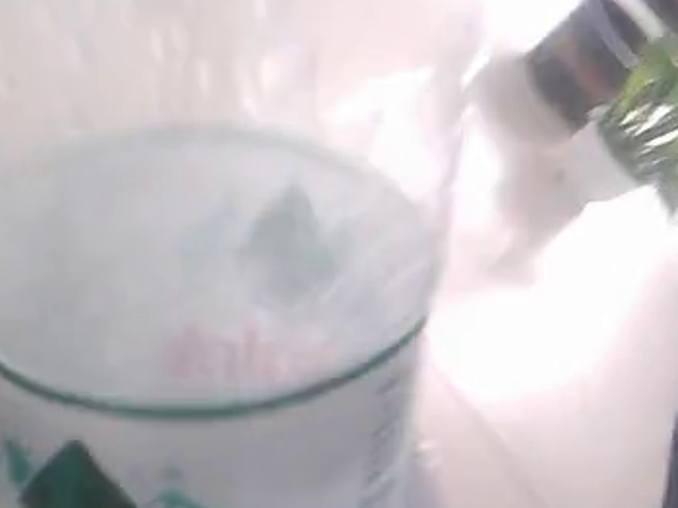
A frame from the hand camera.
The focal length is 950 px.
How far away from the viewer does the spot at (463, 111) sit (centimetres)? 102.9cm
What depth does the camera see the spot at (460, 239) at (centimetres)? 91.2cm
Depth to the spot at (651, 165), please. [centimetres] 120.0cm
In this picture, how far from the camera is the spot at (564, 369) (centimetres)? 92.0cm
Find the distance between the spot at (523, 285) and the camera. [centimetres] 94.7cm
In this picture, how far from the camera is the spot at (646, 194) (centimetres)? 124.3cm
